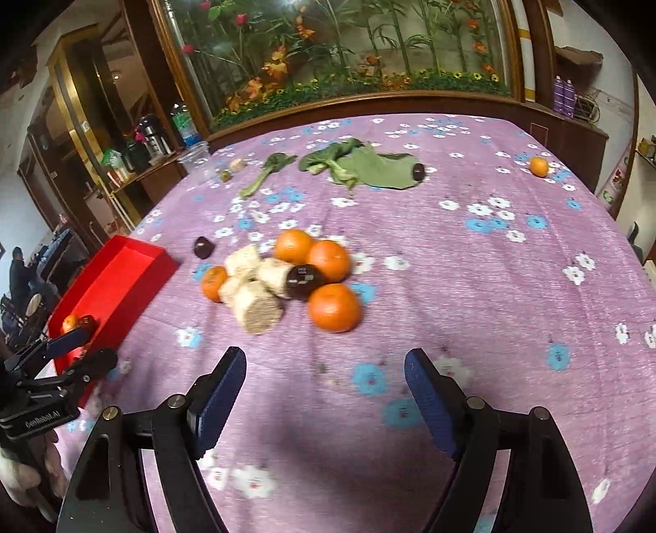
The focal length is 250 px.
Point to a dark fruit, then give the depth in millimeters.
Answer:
(419, 171), 287 millimeters

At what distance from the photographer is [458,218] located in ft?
0.748

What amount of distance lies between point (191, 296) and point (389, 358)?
20.3 cm

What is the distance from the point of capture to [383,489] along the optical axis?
91 mm

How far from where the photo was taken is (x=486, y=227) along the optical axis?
210 millimetres

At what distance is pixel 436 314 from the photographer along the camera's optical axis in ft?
0.533

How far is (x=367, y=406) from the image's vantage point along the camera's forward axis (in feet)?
0.425

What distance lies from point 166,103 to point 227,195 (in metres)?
1.490

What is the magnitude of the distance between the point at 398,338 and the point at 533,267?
0.460ft

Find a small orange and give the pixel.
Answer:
(538,166)

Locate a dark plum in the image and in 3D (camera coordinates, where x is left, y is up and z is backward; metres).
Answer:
[305,281], at (0.016, -0.010, -0.174)

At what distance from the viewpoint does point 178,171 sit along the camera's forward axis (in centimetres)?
130.9

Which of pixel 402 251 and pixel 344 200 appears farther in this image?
pixel 344 200

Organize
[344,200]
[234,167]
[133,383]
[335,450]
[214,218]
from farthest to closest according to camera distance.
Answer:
1. [234,167]
2. [214,218]
3. [344,200]
4. [133,383]
5. [335,450]

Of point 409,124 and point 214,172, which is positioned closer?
point 409,124

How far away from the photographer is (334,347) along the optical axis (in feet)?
0.535

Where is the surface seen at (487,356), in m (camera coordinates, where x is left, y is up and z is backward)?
(-0.103, -0.056, -0.131)

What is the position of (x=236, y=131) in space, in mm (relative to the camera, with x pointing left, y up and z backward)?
(520, 789, -1238)

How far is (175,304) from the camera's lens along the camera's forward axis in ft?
0.767

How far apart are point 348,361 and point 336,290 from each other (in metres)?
0.048
